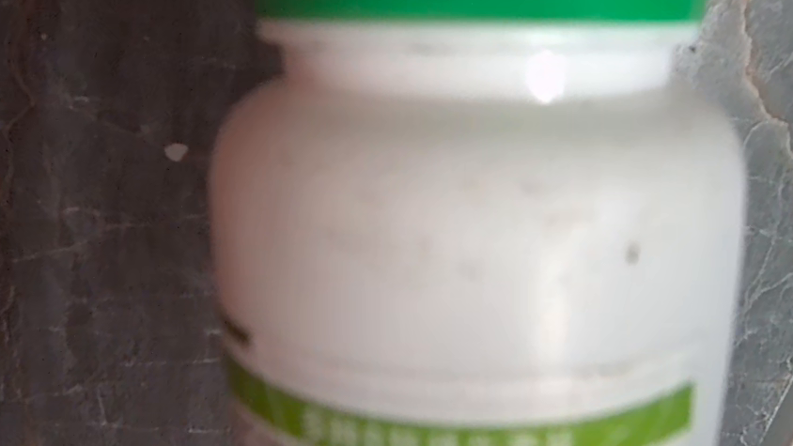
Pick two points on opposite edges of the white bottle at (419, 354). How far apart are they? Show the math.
Real size ≈ 4.2 cm
Endpoints: (227, 354), (727, 354)
Size in pixels = 727 - 227 = 500 px
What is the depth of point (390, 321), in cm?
4.5
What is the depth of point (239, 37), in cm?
14.1
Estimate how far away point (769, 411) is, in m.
0.182
